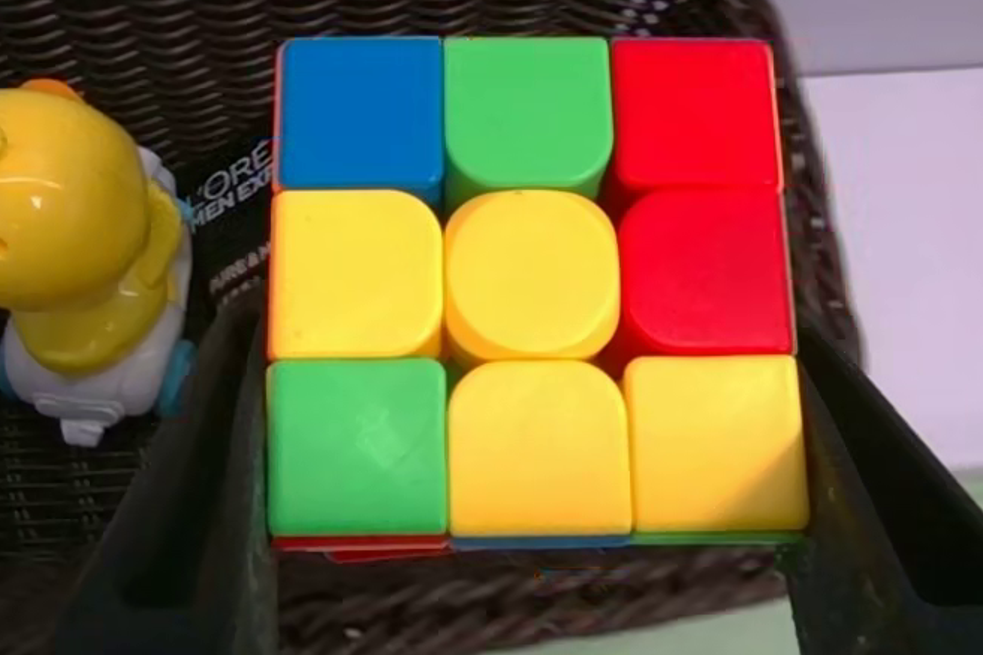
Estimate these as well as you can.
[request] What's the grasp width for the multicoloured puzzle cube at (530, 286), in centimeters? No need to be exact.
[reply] 6
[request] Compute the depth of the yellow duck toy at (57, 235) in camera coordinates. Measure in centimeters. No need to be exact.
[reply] 21
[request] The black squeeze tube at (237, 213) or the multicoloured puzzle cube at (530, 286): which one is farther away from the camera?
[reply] black squeeze tube
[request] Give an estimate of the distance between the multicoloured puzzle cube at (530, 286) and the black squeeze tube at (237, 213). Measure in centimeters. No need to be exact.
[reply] 20
